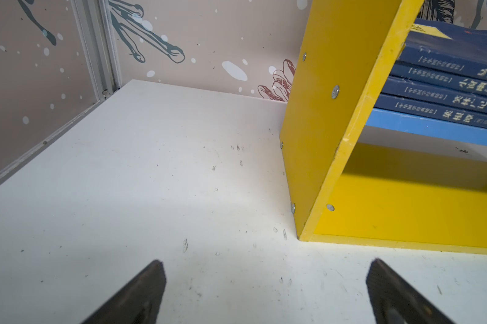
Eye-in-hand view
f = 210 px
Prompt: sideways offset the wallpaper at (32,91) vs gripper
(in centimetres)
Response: Best guess: 34.1 centimetres left.

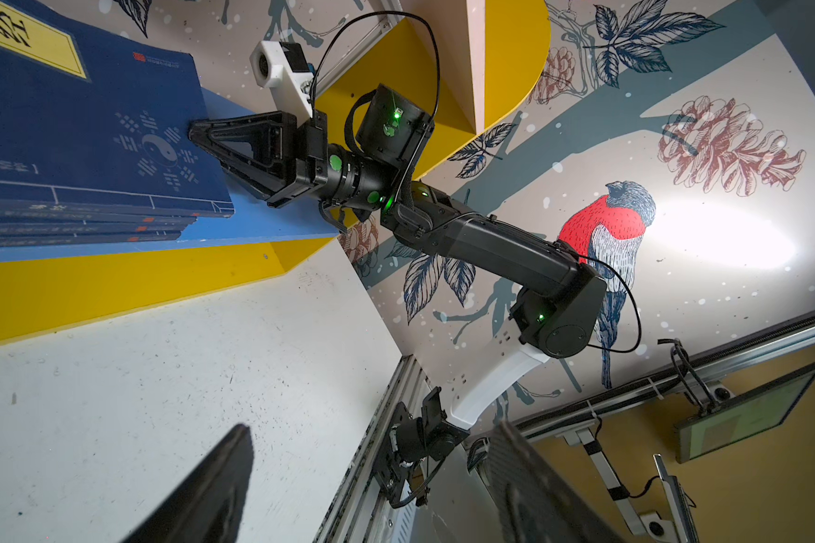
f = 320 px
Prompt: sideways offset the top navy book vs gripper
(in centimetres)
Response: Best guess: 16.7 centimetres left.

